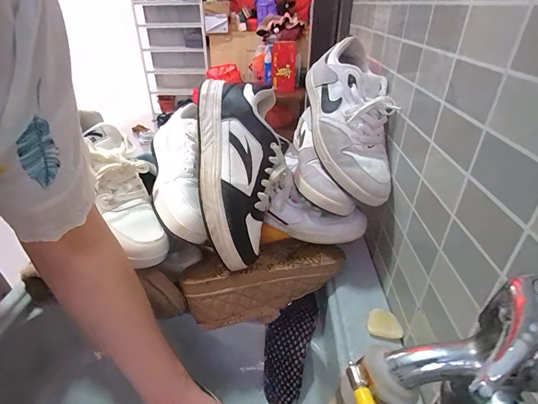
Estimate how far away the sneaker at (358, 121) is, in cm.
46.4
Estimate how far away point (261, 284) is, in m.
0.46
